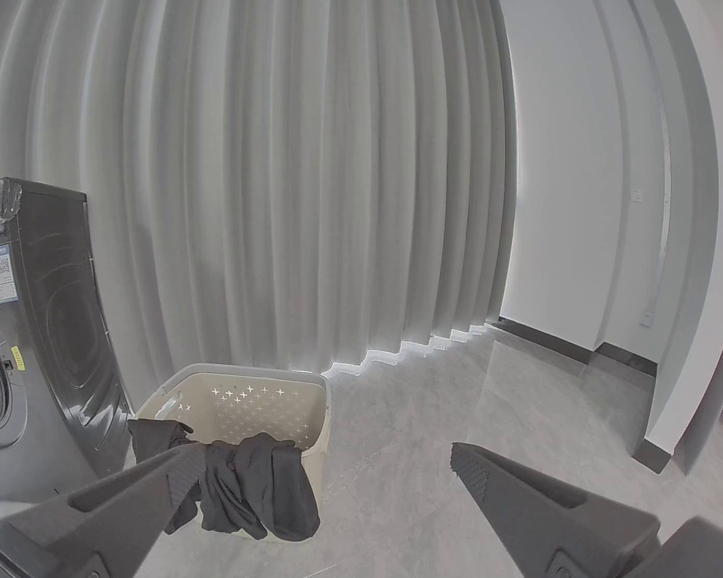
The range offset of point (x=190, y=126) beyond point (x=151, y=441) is 0.411 m.
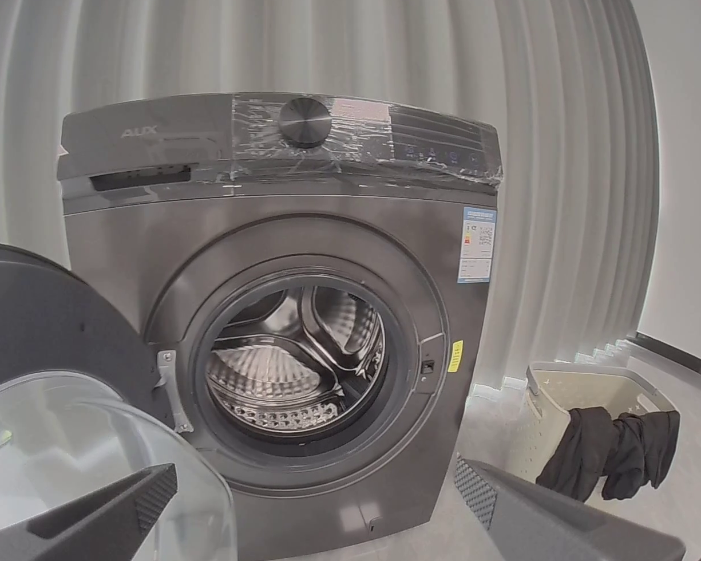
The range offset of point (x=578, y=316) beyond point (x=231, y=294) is 1.020 m.
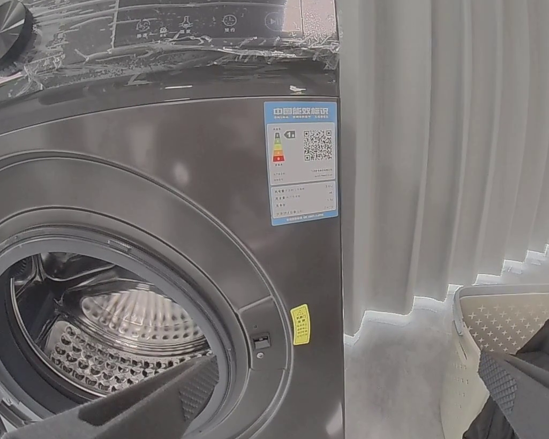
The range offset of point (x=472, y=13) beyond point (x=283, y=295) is 0.354 m.
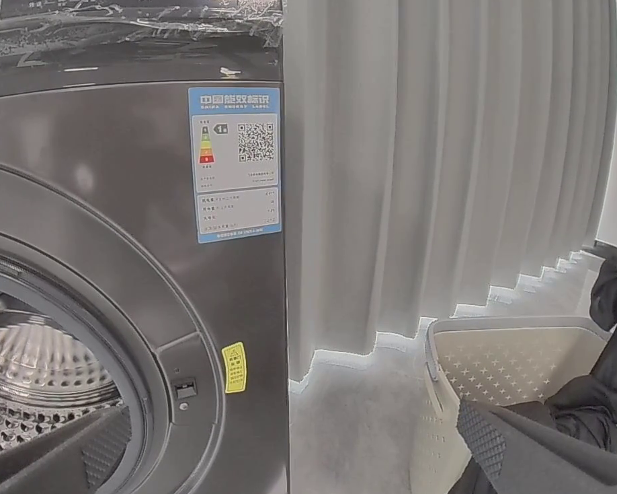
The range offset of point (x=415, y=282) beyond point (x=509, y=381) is 0.388 m.
